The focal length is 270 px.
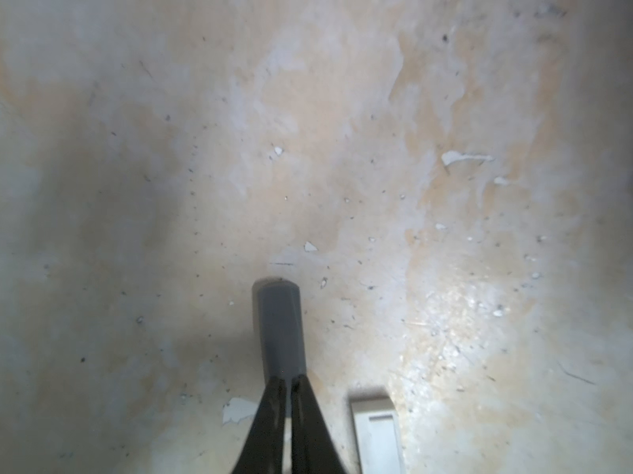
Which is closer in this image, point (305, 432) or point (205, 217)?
point (305, 432)

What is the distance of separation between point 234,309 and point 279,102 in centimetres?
9.1

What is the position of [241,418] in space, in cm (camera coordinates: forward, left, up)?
(11.9, 3.5, -7.8)

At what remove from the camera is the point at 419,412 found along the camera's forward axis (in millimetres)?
118

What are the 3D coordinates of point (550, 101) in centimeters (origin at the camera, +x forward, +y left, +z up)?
(11.8, -9.5, 5.2)

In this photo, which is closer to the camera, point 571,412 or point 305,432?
point 305,432

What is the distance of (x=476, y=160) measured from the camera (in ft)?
0.39

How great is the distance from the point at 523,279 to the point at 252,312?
115 mm

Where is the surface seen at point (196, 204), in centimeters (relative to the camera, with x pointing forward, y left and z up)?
(12.0, 5.7, 1.4)

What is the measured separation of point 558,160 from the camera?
11.7 cm

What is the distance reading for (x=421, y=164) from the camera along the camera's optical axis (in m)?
0.12

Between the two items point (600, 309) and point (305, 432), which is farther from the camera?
point (600, 309)

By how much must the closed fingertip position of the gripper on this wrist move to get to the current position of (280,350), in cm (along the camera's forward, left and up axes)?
(1.8, 0.7, 0.5)

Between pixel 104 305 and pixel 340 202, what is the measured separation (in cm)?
12.3

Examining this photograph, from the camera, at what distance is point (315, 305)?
4.68 inches

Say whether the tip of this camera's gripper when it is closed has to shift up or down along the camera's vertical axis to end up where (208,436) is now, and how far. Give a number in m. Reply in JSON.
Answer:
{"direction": "down", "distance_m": 0.036}

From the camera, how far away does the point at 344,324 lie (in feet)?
0.39

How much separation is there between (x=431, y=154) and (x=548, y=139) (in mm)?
46

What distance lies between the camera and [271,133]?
12.0 cm

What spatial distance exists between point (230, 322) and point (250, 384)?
28mm

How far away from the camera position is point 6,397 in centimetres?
12.1

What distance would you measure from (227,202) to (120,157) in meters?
0.06

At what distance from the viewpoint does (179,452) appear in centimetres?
12.0

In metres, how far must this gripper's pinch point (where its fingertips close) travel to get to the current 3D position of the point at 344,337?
0.03

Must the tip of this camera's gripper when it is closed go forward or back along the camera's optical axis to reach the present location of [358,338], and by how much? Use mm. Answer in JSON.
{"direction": "forward", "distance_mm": 24}
